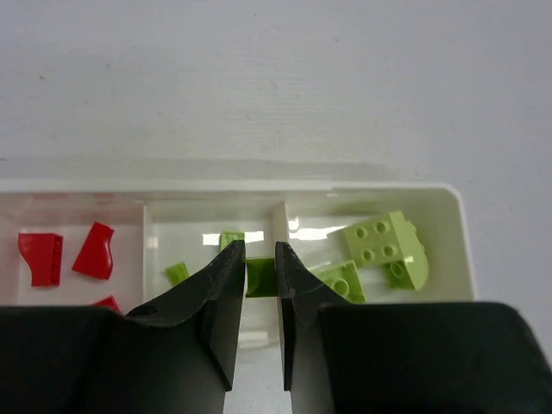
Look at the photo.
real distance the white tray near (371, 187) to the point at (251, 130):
10.8 centimetres
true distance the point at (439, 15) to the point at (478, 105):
10.0 centimetres
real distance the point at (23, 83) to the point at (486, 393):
30.3 centimetres
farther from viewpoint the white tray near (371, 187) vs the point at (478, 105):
the point at (478, 105)
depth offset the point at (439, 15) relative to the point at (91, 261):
13.3 centimetres
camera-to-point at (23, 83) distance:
23.4 centimetres
